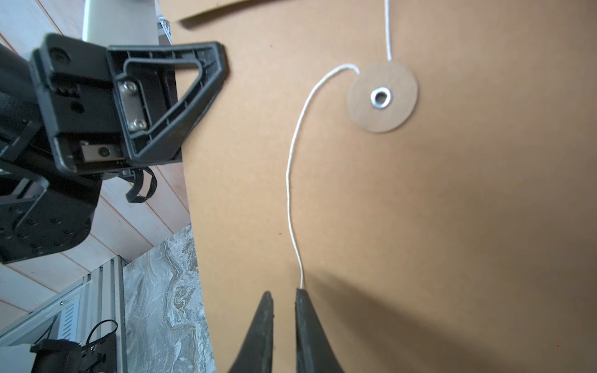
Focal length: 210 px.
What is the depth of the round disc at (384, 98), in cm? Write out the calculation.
True size ~ 2.4 cm
Edges: (359, 74), (405, 119)
Apparent size = sqrt((405 - 359)**2 + (119 - 74)**2) = 64 px
Distance from the camera = focal length * true size / apparent size = 210 * 2.4 / 64 = 7.9 cm
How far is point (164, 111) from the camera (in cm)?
13.5
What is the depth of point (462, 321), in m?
0.082
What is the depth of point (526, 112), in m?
0.063
